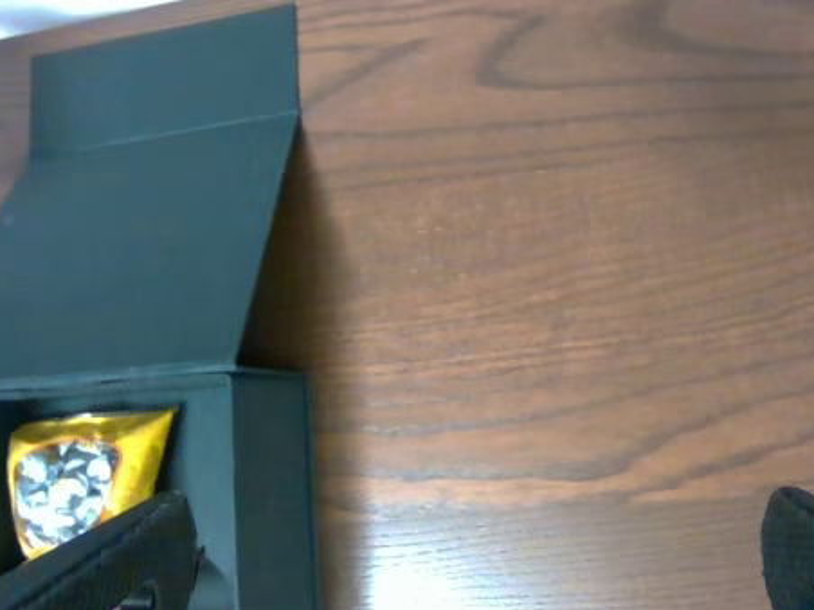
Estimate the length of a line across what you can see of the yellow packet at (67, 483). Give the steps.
True size: about 8.7 cm
Endpoints: (9, 494), (160, 468)
Size in pixels = sqrt((160 - 9)^2 + (494 - 468)^2) = 153 px
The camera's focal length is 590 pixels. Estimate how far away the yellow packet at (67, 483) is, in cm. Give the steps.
Distance from the camera = focal length * true size / size in pixels = 590 * 8.7 / 153 = 33.5 cm
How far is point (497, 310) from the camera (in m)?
0.34
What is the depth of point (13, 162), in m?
0.41
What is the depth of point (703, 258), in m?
0.32
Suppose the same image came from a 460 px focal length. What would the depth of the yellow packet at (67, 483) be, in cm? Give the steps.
Distance from the camera = focal length * true size / size in pixels = 460 * 8.7 / 153 = 26.2 cm
